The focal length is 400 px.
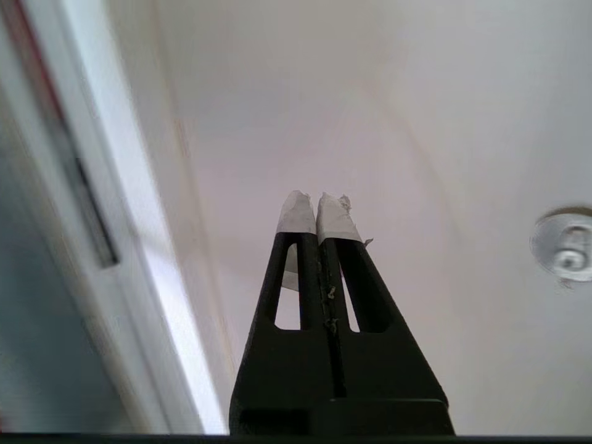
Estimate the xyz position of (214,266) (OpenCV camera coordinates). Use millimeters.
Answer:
(-121, 64, 583)

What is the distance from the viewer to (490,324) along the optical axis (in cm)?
35.3

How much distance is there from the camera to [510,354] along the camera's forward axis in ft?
1.164

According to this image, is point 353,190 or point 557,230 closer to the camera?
point 557,230

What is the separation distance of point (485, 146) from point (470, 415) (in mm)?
285

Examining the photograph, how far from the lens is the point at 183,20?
42.5 centimetres

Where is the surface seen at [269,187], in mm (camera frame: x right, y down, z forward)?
(-31, -38, 447)

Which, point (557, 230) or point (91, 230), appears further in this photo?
point (91, 230)

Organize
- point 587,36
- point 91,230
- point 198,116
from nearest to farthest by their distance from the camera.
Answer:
1. point 587,36
2. point 198,116
3. point 91,230

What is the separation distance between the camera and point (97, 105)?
559 mm

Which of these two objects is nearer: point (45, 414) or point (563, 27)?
point (563, 27)

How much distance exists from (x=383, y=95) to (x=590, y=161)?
0.486 feet

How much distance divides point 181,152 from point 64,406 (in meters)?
0.528

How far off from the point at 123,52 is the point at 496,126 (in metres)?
0.432

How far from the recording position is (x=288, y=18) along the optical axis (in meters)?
0.348

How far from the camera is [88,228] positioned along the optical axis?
62.0 centimetres

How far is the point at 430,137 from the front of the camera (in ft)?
1.034

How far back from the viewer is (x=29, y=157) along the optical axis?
1.730 feet

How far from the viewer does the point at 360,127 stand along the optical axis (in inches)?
13.77

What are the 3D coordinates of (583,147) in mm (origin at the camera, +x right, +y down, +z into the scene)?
(179, -47, 255)

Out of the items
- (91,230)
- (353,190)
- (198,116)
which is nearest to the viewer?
(353,190)

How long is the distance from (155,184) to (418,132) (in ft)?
1.156

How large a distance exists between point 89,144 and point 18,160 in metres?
0.095
